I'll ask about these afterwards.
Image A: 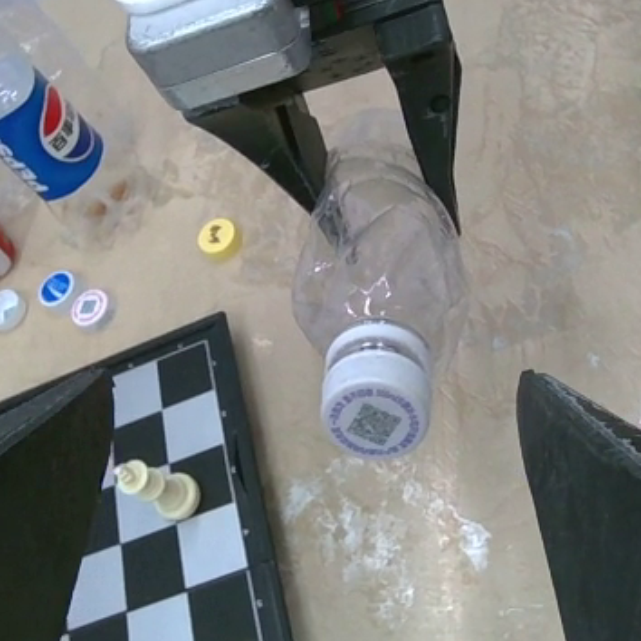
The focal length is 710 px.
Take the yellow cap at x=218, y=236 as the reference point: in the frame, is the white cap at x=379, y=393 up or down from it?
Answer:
Down
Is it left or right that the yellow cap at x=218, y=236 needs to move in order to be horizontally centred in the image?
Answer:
Right
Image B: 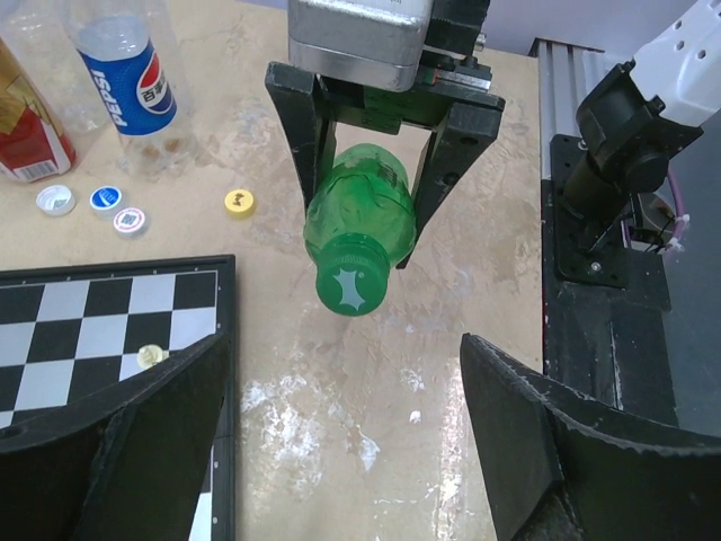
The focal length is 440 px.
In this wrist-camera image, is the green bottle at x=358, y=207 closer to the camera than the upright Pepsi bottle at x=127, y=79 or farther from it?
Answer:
Closer
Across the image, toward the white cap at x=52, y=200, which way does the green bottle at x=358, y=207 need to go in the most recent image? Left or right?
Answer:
Left
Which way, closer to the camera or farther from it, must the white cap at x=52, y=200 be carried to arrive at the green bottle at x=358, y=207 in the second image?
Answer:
Closer
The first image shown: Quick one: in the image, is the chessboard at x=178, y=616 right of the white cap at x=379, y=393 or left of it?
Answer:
Left
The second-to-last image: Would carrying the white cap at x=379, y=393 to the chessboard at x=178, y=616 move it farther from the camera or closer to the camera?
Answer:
Farther
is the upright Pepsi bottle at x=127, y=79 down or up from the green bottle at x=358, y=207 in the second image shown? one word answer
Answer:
Up
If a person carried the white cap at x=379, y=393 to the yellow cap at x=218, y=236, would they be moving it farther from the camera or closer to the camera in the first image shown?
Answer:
Farther
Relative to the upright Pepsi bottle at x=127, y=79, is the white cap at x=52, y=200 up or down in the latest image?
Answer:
Down
